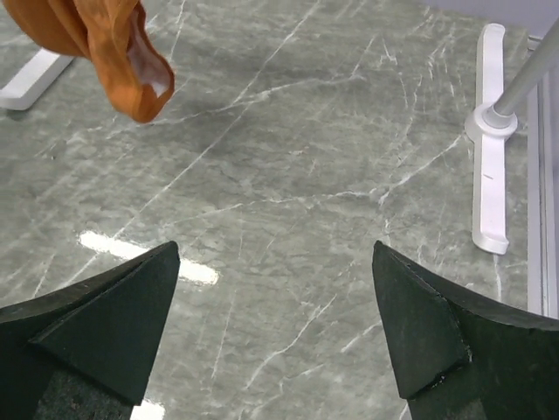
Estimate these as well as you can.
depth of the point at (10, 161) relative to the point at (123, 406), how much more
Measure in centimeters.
32.2
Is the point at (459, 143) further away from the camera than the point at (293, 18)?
Nope.
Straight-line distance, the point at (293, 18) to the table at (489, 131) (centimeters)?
34.0
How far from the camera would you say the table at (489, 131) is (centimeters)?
44.2
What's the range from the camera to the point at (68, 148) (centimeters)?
43.3
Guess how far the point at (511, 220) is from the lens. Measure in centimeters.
42.0
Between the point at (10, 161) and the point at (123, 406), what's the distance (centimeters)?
45.2
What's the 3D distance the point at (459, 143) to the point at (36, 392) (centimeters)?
50.1
